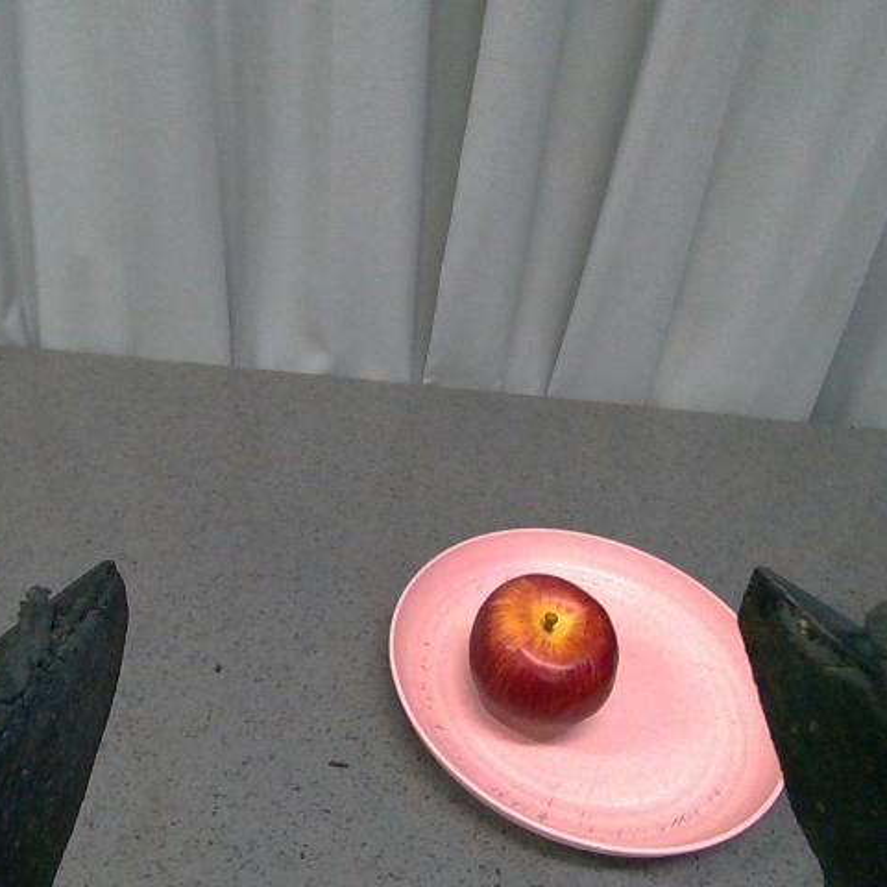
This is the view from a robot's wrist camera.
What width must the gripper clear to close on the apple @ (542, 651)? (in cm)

I'd estimate 8 cm.

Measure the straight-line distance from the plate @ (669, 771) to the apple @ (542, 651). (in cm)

Best guess: 10 cm.

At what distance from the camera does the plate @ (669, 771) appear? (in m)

Maybe 0.39 m.

